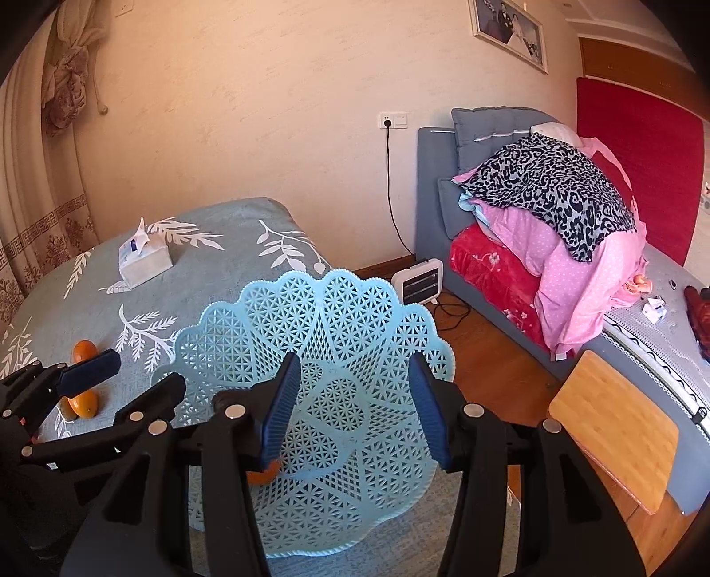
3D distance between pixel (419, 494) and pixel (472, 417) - 6.3cm.
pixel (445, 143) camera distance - 129.2cm.
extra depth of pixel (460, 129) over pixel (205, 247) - 73.2cm.
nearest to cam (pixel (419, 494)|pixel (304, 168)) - Pixel (419, 494).
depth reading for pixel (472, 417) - 6.9cm.
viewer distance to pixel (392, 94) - 114.8cm.
